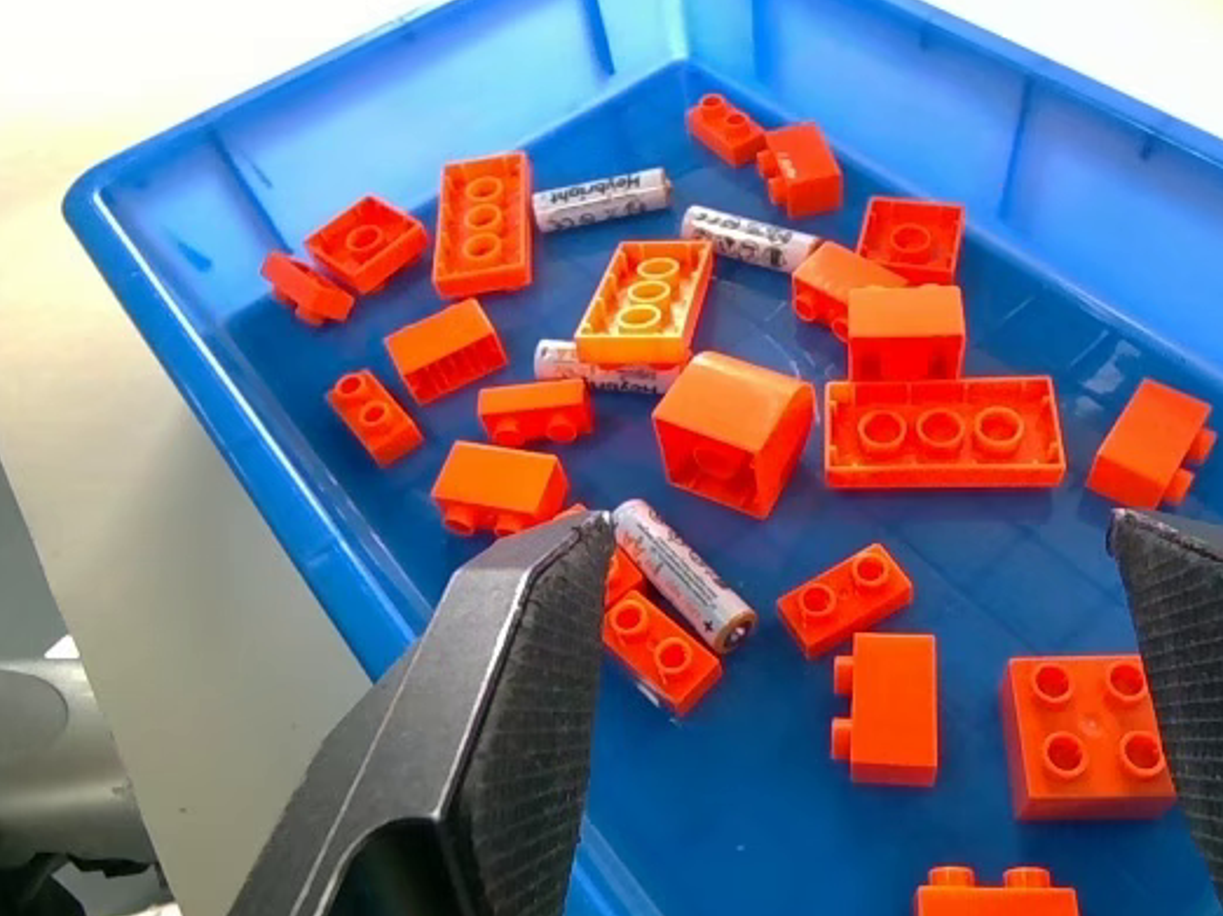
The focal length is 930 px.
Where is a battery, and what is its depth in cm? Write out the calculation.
Pixel: (682, 579)
Opposite edges: (613, 511), (740, 638)
Size in pixels = √((740 - 613)² + (638 - 511)²) = 180 px
Real size ≈ 4.3 cm
Depth = focal length × real size / size in pixels = 930 × 4.3 / 180 = 22.2 cm
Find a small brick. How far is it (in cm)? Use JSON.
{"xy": [661, 645], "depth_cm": 19.9}
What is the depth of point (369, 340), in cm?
27.7
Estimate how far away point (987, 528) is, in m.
0.22
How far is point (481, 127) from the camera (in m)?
0.32
